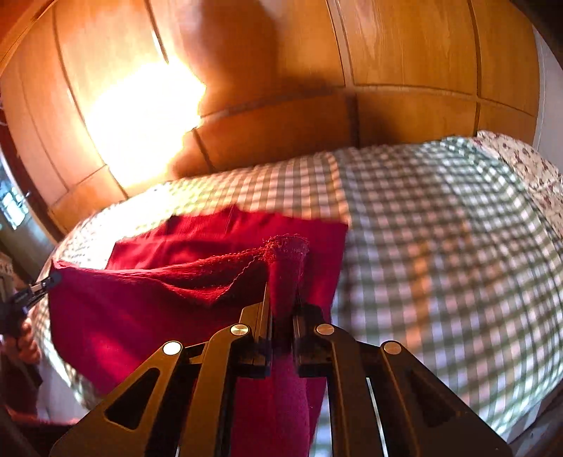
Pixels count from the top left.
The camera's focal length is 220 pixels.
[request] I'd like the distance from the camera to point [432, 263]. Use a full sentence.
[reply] Looking through the camera, point [432, 263] is about 21.8 cm away.
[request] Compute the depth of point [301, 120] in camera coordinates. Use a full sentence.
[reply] Point [301, 120] lies at roughly 45.5 cm from the camera.
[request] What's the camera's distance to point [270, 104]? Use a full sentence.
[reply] Point [270, 104] appears at a camera distance of 43.1 cm.
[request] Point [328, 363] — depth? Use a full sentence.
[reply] The camera is separated from point [328, 363] by 6.6 cm.
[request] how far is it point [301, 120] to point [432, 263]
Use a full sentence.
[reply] From point [301, 120] to point [432, 263] it is 40.9 cm.
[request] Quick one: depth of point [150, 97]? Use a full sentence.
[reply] Point [150, 97] is at a depth of 39.8 cm.
